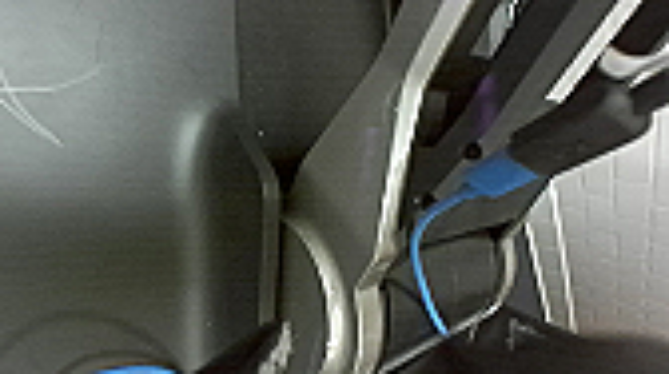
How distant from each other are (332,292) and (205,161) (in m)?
0.10

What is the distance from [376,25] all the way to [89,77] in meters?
0.26

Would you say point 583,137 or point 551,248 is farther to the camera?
point 551,248

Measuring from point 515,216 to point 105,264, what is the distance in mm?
246

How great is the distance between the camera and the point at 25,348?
0.552 feet

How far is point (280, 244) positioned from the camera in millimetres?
209

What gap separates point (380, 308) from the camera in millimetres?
183

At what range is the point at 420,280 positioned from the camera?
18.0 centimetres

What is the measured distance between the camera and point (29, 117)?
0.16 meters

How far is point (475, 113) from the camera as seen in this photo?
0.487 ft

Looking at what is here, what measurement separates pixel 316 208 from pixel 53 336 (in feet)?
0.47

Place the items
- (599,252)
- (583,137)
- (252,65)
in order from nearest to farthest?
(583,137) < (252,65) < (599,252)

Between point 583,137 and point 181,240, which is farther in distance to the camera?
point 181,240

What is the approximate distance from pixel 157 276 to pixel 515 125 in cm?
19.8

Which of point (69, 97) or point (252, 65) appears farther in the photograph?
point (252, 65)

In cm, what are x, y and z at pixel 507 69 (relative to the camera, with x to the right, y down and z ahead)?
(7.0, -5.0, 14.1)

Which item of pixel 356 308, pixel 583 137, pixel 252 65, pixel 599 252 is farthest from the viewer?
pixel 599 252

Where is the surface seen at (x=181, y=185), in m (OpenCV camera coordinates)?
(-0.086, -0.007, 0.206)

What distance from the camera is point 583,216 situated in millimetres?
1235

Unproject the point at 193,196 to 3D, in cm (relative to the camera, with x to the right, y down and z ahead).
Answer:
(-8.0, 0.0, 20.9)

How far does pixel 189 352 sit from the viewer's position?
215 millimetres

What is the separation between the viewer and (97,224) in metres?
0.18

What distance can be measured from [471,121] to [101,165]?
180 mm
